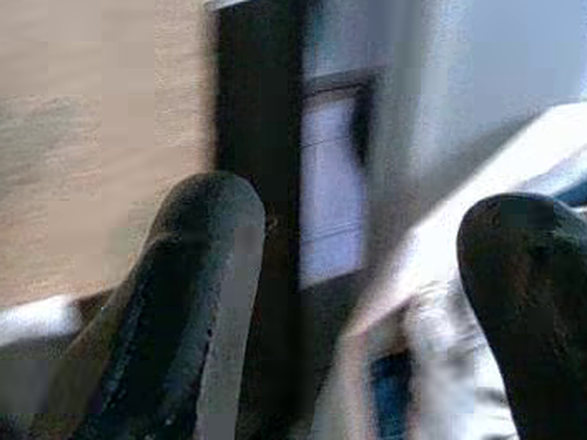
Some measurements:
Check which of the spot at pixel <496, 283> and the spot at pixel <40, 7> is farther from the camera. spot at pixel <40, 7>
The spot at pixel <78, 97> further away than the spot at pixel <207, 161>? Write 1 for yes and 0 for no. 0
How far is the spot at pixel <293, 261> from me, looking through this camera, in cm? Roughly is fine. 65
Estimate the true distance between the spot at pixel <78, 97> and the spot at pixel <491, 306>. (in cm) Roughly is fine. 37
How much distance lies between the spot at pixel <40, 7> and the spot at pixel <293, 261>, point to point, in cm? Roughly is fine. 35
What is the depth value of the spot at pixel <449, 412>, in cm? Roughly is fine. 26
